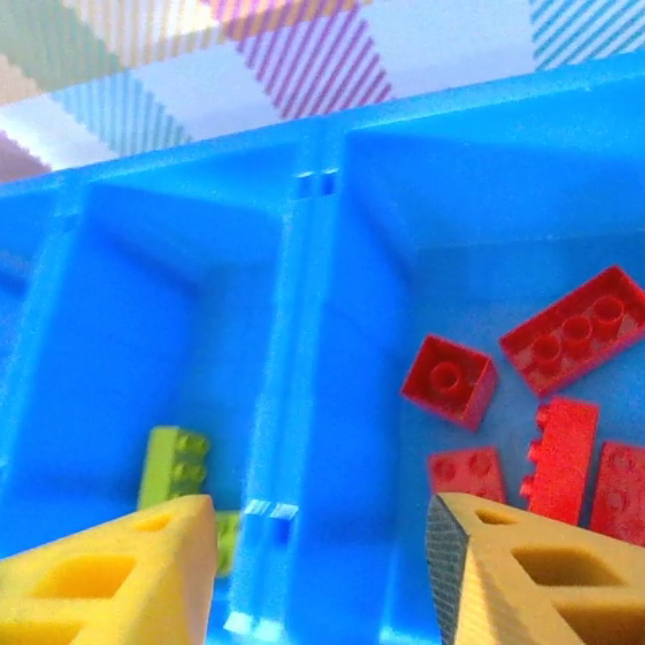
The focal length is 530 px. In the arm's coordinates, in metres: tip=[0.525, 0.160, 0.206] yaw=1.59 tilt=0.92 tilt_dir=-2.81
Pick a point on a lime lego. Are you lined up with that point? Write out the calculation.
Lime lego: at (175, 464)
Spot straight below the gripper: (470, 538)
Offset right in the image: about -0.156 m
Offset up in the image: about 0.041 m
Image right, in the arm's axes = (cos(yaw), sin(yaw)) = (cos(1.59), sin(1.59)) = (-0.019, 1.000)
Image up, in the arm's axes = (-sin(yaw), cos(yaw)) = (-1.000, -0.019)
Move = offset right * image right + offset up * image up = -0.156 * (-0.019, 1.000) + 0.041 * (-1.000, -0.019) = (-0.038, -0.157) m
Target = tip + move = (0.525, 0.160) + (-0.038, -0.157) = (0.487, 0.003) m
Length of the move = sqrt((-0.038)^2 + (-0.157)^2) = 0.162 m
Lined up (within 0.02 m)? 0.162 >= 0.02, so no
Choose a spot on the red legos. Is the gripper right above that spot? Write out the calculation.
Red legos: at (582, 329)
Spot straight below the gripper: (470, 538)
Offset right in the image: about 0.065 m
Offset up in the image: about 0.090 m
Image right, in the arm's axes = (cos(yaw), sin(yaw)) = (cos(1.59), sin(1.59)) = (-0.019, 1.000)
Image up, in the arm's axes = (-sin(yaw), cos(yaw)) = (-1.000, -0.019)
Move = offset right * image right + offset up * image up = 0.065 * (-0.019, 1.000) + 0.090 * (-1.000, -0.019) = (-0.091, 0.063) m
Target = tip + move = (0.525, 0.160) + (-0.091, 0.063) = (0.434, 0.223) m
Length of the move = sqrt((-0.091)^2 + 0.063^2) = 0.111 m
Lined up (within 0.02 m)? 0.111 >= 0.02, so no
